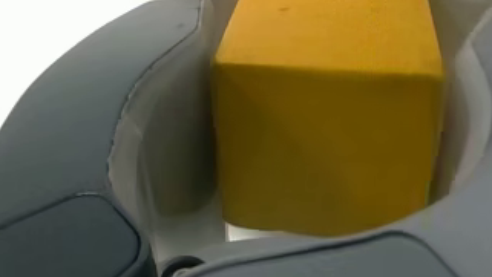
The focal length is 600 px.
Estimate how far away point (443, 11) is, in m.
0.134
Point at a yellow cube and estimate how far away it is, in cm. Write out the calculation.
Position in the image: (327, 66)
Opposite edges: (215, 108), (442, 108)
Apparent size = 442 − 215 = 227 px
Real size ≈ 4.0 cm
Depth = focal length × real size ÷ apparent size = 600 × 4.0 ÷ 227 = 10.6 cm
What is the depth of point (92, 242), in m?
0.069
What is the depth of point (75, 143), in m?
0.083
